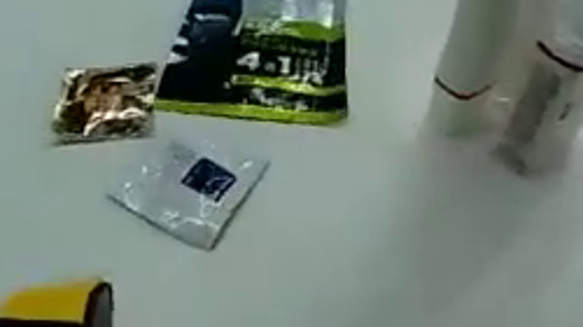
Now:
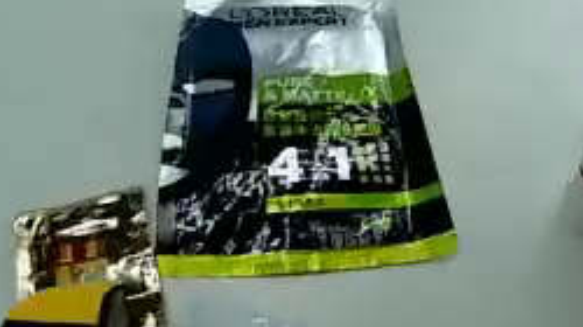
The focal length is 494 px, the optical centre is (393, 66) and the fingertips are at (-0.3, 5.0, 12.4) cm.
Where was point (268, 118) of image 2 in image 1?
[245, 36]
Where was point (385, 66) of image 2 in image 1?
[330, 21]
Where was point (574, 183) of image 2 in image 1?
[435, 92]
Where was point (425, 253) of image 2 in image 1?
[324, 119]
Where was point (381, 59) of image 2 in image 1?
[328, 17]
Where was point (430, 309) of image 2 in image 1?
[319, 150]
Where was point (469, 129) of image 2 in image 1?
[377, 63]
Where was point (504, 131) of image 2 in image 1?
[403, 66]
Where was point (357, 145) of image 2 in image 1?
[298, 59]
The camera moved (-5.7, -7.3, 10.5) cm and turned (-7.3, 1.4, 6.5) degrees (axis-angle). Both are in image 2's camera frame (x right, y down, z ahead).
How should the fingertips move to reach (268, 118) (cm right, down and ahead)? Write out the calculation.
In image 1: (245, 36)
Lens distortion: small
Corrected for the turn = (245, 36) rotated by (7.3, -1.4, -6.5) degrees = (223, -10)
Shift in y = -10 - 118 = -128 px
Pixels from centre = -10 - 66 = -76 px
Depth = (focal length * move down - pixels from centre * move ahead) / shift = (494 * (-7.3) - (-76) * 10.5) / (-128) = (-3606.2 - (-798)) / (-128) = -2808.2 / (-128) = 21.9 cm
Right of the camera ≈ -5.7 cm
Down from the camera ≈ 2.4 cm
Offset = (right, down, depth) - fingertips = (-5.7, 2.4, 21.9) - (-0.3, 5.0, 12.4) = (-5.4, -2.6, 9.5) cm
Between the fingers? no
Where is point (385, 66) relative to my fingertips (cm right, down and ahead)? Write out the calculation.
In image 1: (330, 21)
Lens distortion: small
Corrected for the turn = (330, 21) rotated by (7.3, -1.4, -6.5) degrees = (308, -35)
Shift in y = -35 - 66 = -101 px
Pixels from centre = -35 - 66 = -101 px
Depth = (focal length * move down - pixels from centre * move ahead) / shift = (494 * (-7.3) - (-101) * 10.5) / (-101) = (-3606.2 - (-1060.5)) / (-101) = -2545.7 / (-101) = 25.2 cm
Right of the camera = (x - centre x) * depth / focal length = (385 - 393) * 25.2 / 494 = -0.4 cm
Down from the camera = (y - centre y) * depth / focal length = (66 - 66) * 25.2 / 494 = 0.0 cm
Offset = (right, down, depth) - fingertips = (-0.4, 0.0, 25.2) - (-0.3, 5.0, 12.4) = (-0.1, -5.0, 12.8) cm
Between the fingers? no
